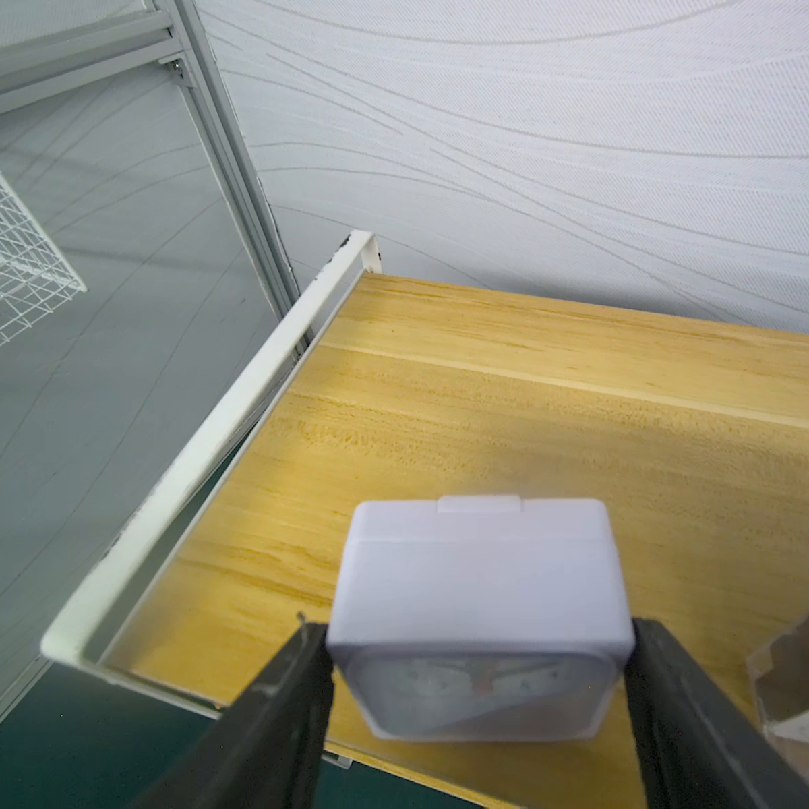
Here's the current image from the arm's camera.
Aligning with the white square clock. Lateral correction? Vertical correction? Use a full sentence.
The planar move that aligns the end effector with the white square clock is 0.2 cm left and 1.6 cm up.
